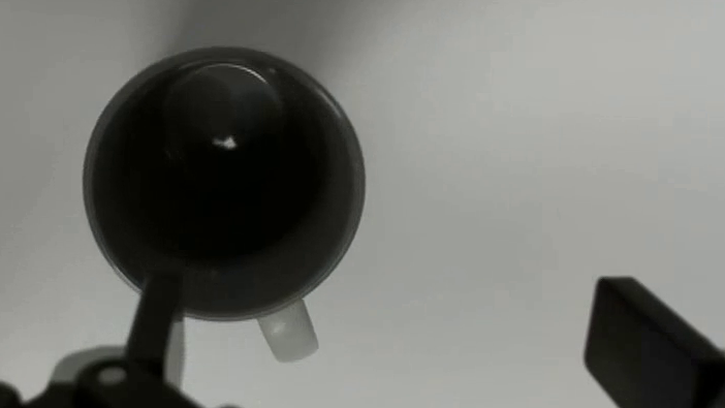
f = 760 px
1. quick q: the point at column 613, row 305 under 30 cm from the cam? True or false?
true
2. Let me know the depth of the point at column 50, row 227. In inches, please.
Depth: 13.6 in.
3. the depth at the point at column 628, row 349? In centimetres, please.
15.3 cm.
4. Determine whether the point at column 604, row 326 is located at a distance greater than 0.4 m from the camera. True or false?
false
